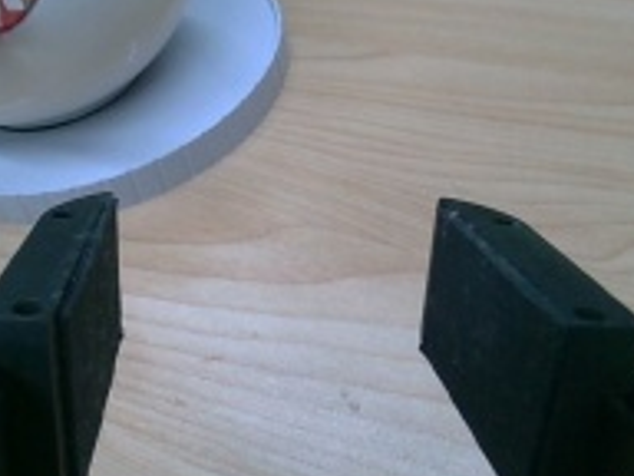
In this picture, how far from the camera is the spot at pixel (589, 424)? 8.0 cm.
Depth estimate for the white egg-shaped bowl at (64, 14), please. 20.7 cm.
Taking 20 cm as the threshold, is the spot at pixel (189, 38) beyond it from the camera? Yes.
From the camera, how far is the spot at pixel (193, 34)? 29.3 cm.
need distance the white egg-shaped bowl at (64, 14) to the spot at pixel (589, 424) 18.6 cm.
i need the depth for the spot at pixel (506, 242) 9.3 cm.
